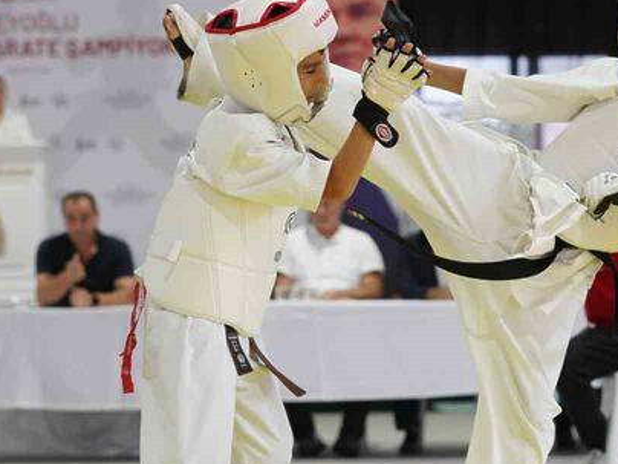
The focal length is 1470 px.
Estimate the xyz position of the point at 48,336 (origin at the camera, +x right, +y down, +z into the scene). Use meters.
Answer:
(-1.15, 0.46, 6.48)

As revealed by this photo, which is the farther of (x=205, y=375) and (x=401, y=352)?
(x=401, y=352)

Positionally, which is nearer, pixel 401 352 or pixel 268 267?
pixel 268 267

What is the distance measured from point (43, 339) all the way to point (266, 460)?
369 centimetres

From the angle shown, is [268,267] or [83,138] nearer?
[268,267]

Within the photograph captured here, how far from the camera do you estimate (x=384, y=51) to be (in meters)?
2.53

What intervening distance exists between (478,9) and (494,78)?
820 centimetres

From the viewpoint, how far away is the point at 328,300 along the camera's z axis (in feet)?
22.1

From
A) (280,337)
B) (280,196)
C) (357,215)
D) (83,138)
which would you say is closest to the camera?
(280,196)

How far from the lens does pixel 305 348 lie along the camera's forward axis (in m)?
6.43

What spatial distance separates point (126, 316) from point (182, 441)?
12.6ft

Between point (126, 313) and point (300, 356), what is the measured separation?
2.57 ft

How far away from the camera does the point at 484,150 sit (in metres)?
3.10

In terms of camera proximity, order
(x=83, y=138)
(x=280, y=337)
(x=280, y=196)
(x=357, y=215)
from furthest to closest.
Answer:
1. (x=83, y=138)
2. (x=280, y=337)
3. (x=357, y=215)
4. (x=280, y=196)

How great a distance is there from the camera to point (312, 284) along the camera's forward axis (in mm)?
7224

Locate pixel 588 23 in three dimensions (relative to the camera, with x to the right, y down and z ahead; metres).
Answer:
(2.12, -1.58, 11.22)

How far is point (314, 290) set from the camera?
7.10 metres

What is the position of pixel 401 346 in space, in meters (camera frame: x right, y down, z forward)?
(0.41, 0.51, 6.48)

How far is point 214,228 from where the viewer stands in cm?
274

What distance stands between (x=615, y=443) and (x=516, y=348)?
2.35m

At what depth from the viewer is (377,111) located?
261 centimetres

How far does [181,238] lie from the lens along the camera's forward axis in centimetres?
275

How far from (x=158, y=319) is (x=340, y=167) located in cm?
44
